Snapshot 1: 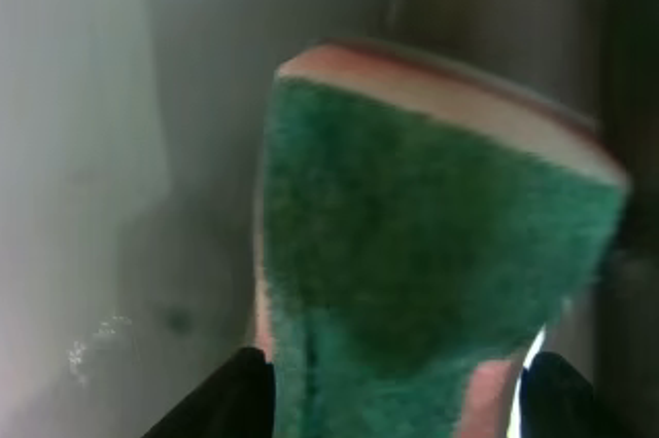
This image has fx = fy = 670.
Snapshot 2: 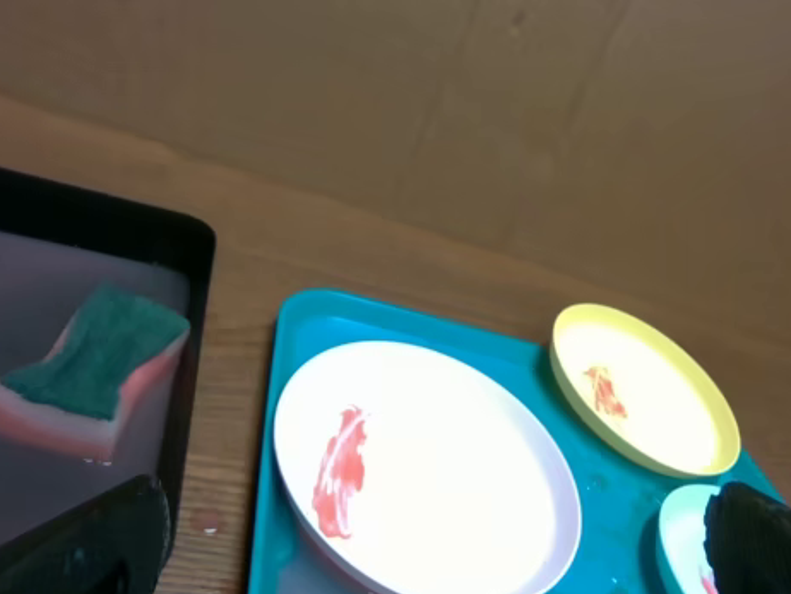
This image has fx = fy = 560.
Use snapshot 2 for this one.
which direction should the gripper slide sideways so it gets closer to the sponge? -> left
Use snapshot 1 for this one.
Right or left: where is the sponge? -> right
